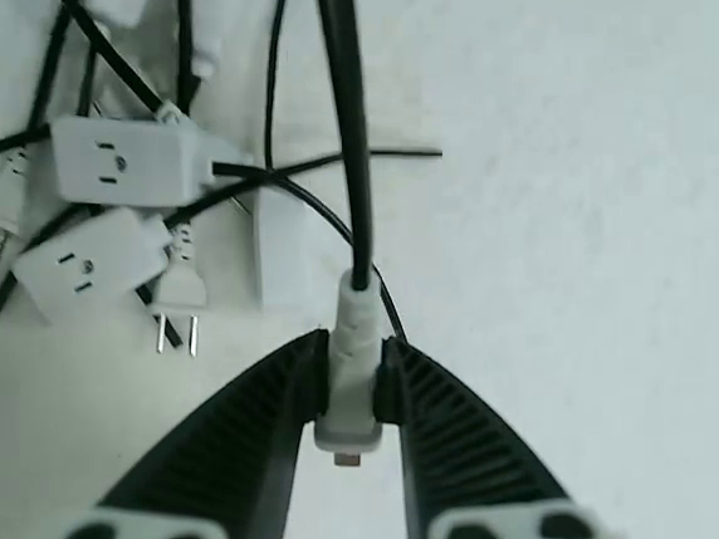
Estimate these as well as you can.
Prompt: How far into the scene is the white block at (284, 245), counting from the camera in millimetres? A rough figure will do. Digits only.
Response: 250

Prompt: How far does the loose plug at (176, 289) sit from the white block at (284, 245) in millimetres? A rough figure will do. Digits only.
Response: 49

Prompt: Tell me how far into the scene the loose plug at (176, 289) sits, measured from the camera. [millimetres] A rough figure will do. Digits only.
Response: 243

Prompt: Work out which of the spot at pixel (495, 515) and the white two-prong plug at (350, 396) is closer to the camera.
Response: spot at pixel (495, 515)

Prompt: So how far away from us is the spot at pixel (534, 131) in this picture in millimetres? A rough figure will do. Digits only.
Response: 270

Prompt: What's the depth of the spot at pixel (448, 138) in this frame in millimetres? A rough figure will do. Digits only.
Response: 263

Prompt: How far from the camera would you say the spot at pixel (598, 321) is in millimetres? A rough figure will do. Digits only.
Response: 273

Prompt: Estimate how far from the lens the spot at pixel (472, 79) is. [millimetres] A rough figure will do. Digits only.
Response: 265

